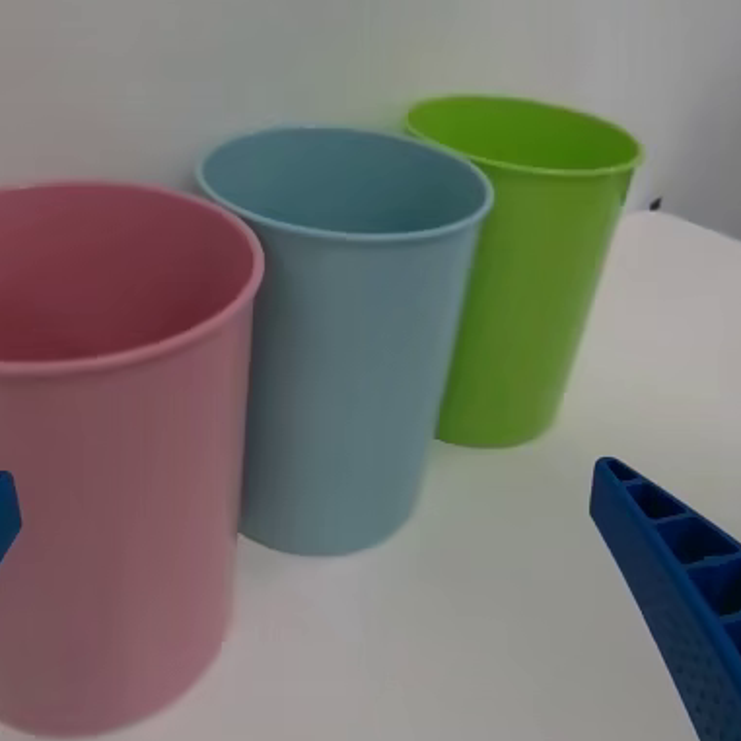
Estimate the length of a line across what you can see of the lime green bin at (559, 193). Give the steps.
True size: about 24.7 cm
Edges: (520, 100), (552, 418)
Size in the image = sqrt((552 - 520)^2 + (418 - 100)^2) = 320 px
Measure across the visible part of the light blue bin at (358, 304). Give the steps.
True size: about 26.3 cm
Edges: (337, 129), (388, 536)
Size in the image = sqrt((388 - 337)^2 + (536 - 129)^2) = 410 px
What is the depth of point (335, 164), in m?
0.500
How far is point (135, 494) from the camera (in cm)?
30.2
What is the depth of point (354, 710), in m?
0.391
